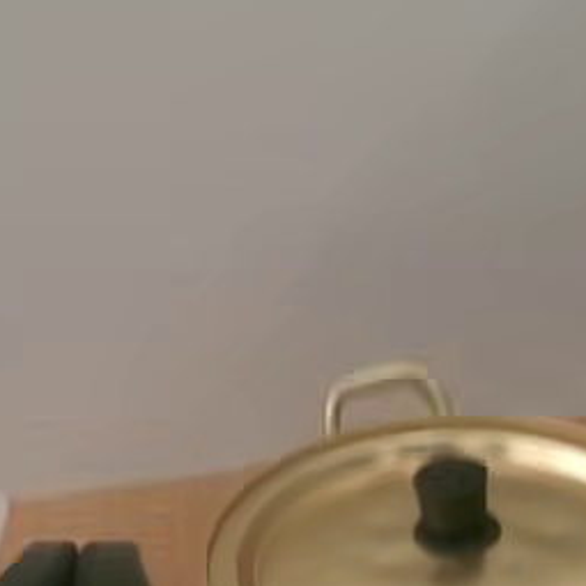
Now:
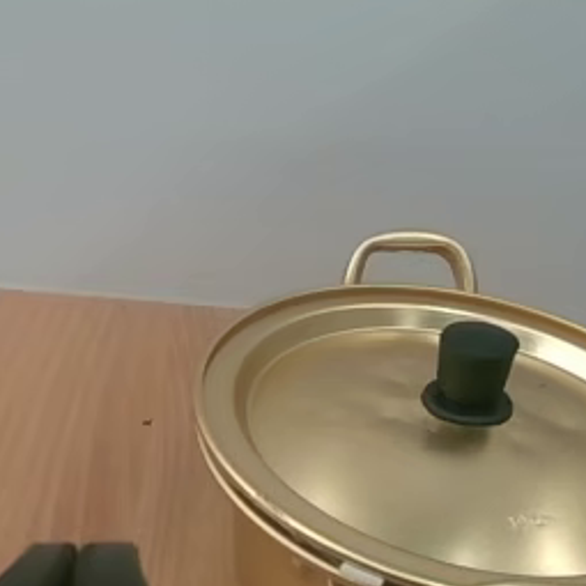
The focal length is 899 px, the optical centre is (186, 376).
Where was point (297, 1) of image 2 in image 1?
[222, 187]
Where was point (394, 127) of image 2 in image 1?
[340, 272]
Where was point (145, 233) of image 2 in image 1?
[139, 420]
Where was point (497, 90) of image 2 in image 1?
[425, 217]
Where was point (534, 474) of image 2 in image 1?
out of view
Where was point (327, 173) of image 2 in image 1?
[292, 327]
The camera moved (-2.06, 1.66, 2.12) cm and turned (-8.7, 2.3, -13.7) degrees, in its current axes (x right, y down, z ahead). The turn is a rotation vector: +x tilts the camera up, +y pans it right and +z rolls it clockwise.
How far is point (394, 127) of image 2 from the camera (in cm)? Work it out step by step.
Match in image 1: (340, 272)
Lens distortion: small
Without the rotation = (340, 272) rotated by (8.7, -2.3, 13.7) degrees = (344, 169)
Shift in x = 344 - 394 = -50 px
Pixels from centre = 344 - 186 = 158 px
Depth = (focal length * move right - pixels from centre * move ahead) / shift = (899 * (-2.06) - 158 * 2.12) / (-50) = (-1851.94 - 334.96) / (-50) = -2186.9 / (-50) = 43.7 cm
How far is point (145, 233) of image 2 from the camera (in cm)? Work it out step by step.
Match in image 1: (139, 420)
Lens distortion: small
Without the rotation = (139, 420) rotated by (8.7, -2.3, 13.7) degrees = (110, 267)
Shift in x = 110 - 145 = -35 px
Pixels from centre = 110 - 186 = -76 px
Depth = (focal length * move right - pixels from centre * move ahead) / shift = (899 * (-2.06) - (-76) * 2.12) / (-35) = (-1851.94 - (-161.12)) / (-35) = -1690.82 / (-35) = 48.3 cm
